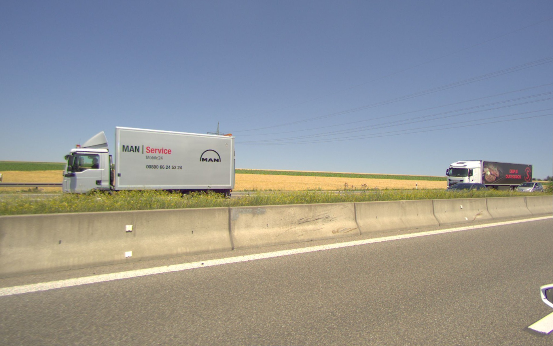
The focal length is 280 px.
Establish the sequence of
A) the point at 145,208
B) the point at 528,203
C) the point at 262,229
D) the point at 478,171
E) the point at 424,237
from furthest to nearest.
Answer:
the point at 478,171, the point at 528,203, the point at 424,237, the point at 262,229, the point at 145,208

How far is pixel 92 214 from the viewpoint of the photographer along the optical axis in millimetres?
4631

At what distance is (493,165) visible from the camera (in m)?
36.5

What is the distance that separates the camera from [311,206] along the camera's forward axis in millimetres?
6851

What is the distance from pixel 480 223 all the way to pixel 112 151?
46.2 feet

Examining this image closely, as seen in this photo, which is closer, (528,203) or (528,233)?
(528,233)

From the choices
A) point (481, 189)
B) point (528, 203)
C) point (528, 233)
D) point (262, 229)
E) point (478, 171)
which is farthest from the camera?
point (478, 171)

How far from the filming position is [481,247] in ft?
20.1

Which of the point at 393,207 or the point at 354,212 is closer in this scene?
the point at 354,212

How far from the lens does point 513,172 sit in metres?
39.2

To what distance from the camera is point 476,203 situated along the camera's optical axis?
1086 centimetres

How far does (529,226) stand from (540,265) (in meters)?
5.14

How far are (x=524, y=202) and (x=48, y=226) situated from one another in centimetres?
1708

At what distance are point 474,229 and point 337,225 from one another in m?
4.37

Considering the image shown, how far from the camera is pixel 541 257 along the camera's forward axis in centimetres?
543

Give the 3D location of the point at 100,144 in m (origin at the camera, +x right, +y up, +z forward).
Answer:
(-7.42, 1.22, 11.83)

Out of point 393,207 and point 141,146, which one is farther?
point 141,146

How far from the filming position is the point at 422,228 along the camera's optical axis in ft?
26.8

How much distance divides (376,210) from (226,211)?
14.6 ft

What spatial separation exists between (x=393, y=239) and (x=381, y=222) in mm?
1184

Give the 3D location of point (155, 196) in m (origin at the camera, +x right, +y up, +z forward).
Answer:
(-2.71, -0.45, 6.26)

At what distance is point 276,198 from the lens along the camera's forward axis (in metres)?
6.80

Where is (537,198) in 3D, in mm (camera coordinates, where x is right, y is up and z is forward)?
(12503, -1089, 13698)
